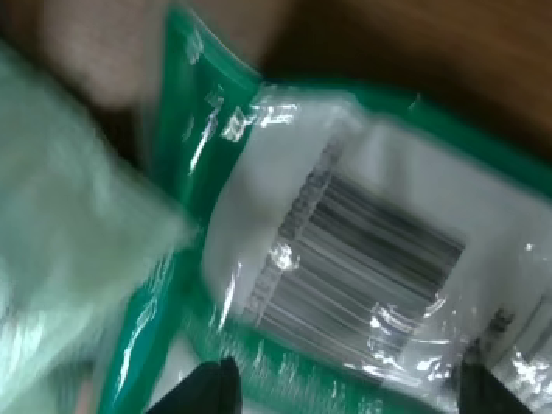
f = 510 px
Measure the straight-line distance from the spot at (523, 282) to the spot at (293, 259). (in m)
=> About 0.041 m apart.
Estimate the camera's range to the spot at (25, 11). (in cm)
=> 12.1 cm, roughly.
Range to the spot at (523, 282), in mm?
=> Roughly 83 mm from the viewpoint.
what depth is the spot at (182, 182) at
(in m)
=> About 0.107 m from the camera.
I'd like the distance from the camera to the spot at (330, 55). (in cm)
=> About 9.4 cm.
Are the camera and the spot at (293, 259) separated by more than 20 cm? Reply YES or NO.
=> NO
